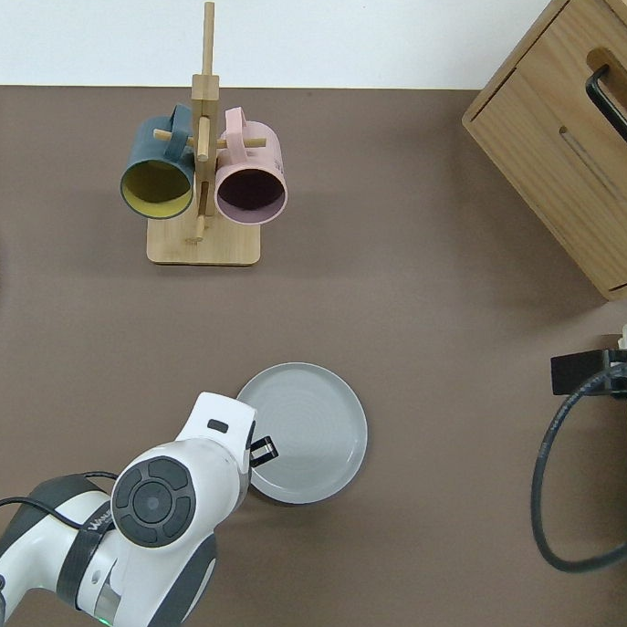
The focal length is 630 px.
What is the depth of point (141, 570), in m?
0.513
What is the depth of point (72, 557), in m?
0.545
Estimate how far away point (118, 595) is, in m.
0.528
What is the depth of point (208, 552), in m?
0.550
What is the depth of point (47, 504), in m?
0.565
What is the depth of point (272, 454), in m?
0.751
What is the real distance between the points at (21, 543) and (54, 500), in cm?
4.5
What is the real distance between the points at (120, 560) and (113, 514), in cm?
4.3
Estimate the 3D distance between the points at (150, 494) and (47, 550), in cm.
12.0
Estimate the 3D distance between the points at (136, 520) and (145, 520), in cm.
0.8
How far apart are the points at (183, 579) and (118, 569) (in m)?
0.056
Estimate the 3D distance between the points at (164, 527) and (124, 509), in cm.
3.6
